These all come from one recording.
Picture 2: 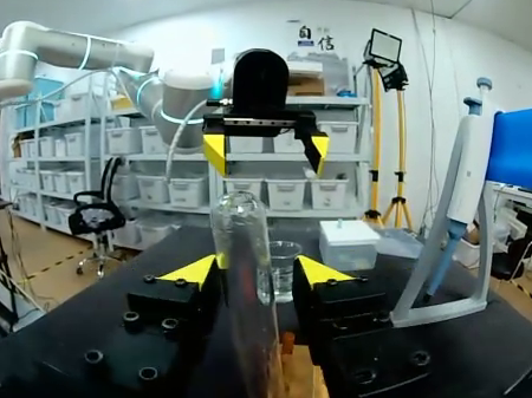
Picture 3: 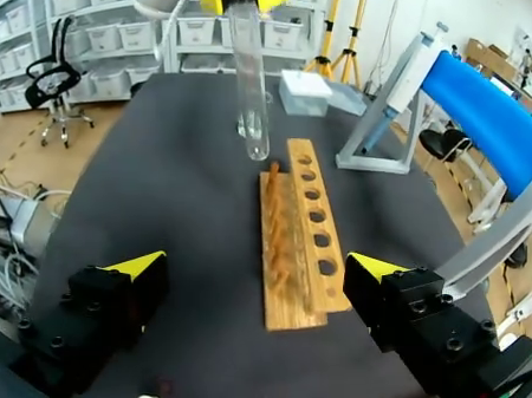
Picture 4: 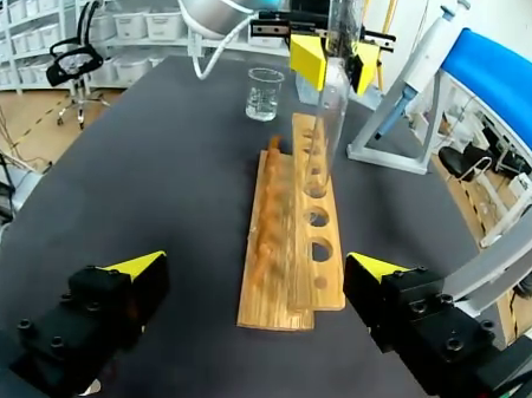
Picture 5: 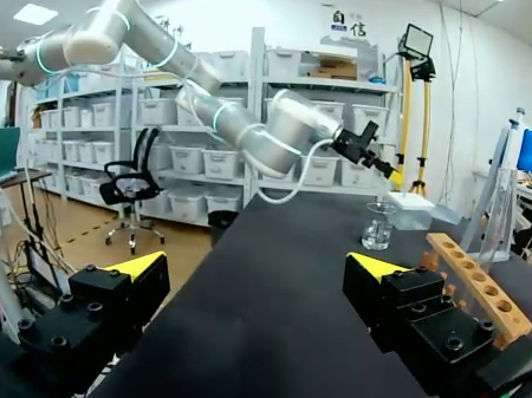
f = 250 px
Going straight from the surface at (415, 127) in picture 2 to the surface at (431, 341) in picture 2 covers 7.8 feet.
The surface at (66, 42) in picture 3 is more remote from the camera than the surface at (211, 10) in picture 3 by 3.7 feet.
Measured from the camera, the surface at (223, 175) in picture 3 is 1.3 feet away.
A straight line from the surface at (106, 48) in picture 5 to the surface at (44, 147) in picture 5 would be 11.7 feet long.
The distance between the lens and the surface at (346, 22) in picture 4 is 0.4 feet.
